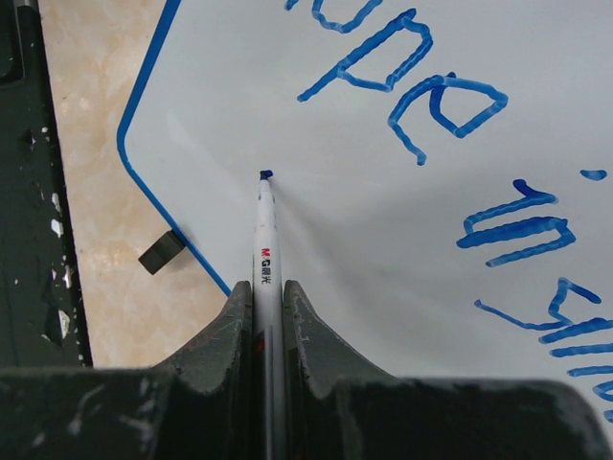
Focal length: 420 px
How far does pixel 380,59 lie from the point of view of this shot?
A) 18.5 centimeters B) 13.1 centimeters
B
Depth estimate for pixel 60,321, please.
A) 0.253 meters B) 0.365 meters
A
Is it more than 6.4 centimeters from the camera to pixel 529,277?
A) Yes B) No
A
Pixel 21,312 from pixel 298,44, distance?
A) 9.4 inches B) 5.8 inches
A
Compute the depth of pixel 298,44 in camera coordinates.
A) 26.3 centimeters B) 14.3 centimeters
B
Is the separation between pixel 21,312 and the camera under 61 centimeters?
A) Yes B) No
A
